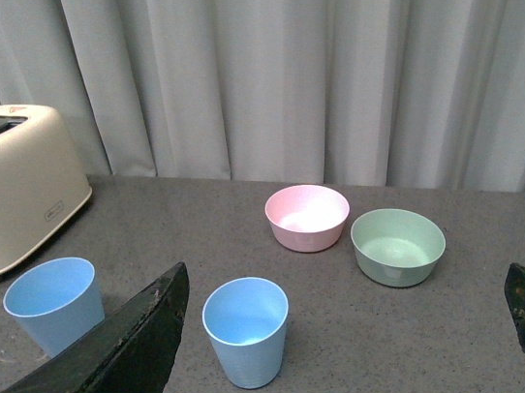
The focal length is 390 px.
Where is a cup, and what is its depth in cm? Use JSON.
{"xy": [245, 312], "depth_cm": 39.1}
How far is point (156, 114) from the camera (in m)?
0.664
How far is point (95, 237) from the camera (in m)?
0.566
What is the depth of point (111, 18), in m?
0.565
